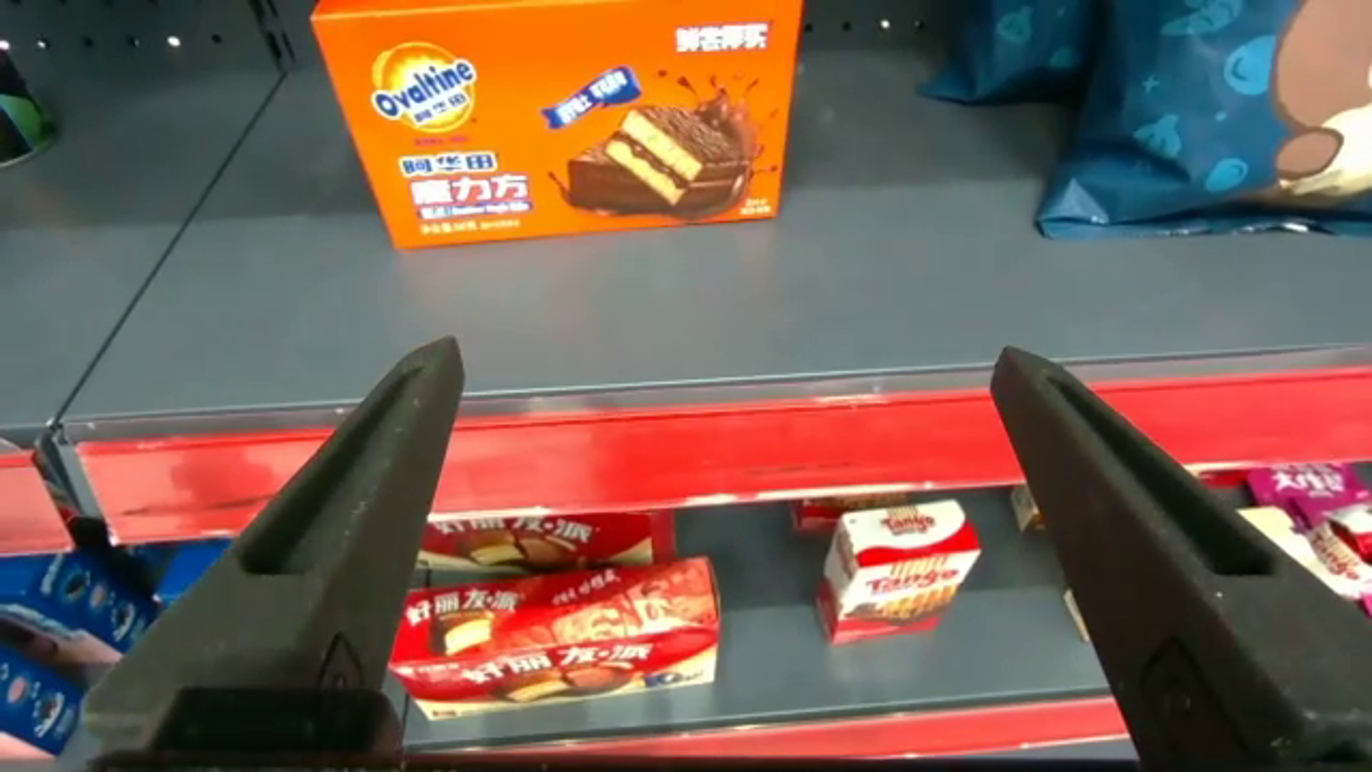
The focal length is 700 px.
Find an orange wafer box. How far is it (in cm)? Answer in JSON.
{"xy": [562, 119], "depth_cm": 28.0}
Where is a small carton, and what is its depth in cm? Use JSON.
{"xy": [897, 569], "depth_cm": 54.1}
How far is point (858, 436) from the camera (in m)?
0.267
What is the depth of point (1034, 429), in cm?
10.8
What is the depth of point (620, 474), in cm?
26.7
